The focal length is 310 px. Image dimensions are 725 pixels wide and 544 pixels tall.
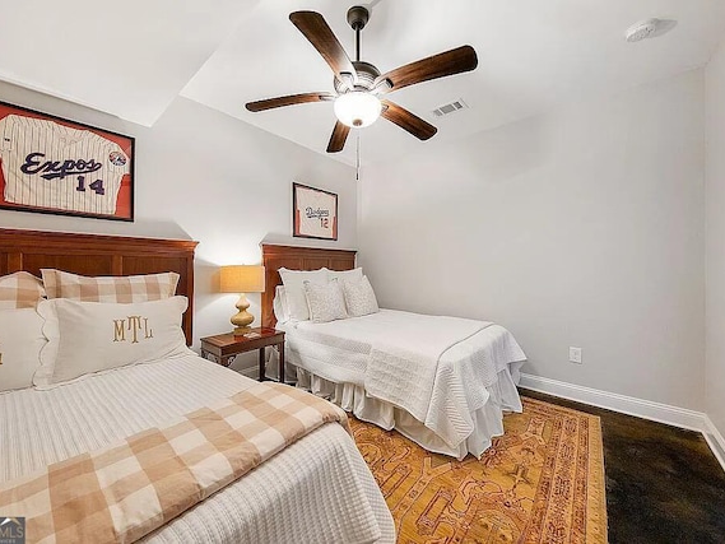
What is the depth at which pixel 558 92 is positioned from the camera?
2620 millimetres

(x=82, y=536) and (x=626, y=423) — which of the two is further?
(x=626, y=423)

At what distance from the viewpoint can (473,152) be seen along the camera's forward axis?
10.9ft

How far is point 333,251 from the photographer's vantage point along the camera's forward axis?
12.7 ft

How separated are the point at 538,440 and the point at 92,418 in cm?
246

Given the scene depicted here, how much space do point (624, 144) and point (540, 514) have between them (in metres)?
2.71

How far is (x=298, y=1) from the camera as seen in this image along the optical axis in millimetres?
1661

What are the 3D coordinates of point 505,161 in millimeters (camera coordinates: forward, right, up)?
(3141, 1394, 1091)

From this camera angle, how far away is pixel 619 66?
7.58ft

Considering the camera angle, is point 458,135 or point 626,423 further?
point 458,135

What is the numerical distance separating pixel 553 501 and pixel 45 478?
203 cm

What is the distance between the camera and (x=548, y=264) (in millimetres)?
2919

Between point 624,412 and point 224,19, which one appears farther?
point 624,412

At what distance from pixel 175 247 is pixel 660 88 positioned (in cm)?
389

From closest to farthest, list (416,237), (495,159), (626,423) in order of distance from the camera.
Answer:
(626,423) → (495,159) → (416,237)

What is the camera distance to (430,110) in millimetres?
2841

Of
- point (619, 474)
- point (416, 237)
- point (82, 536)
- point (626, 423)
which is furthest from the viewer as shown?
point (416, 237)

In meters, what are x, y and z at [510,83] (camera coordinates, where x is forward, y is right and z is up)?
(2.47, 1.14, 1.46)

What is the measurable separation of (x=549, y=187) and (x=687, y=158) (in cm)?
85

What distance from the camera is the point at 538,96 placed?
8.73 ft

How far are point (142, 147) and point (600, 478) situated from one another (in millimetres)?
3632

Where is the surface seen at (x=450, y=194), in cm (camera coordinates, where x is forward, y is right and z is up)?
(350, 96, 86)

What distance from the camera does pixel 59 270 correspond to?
72.9 inches
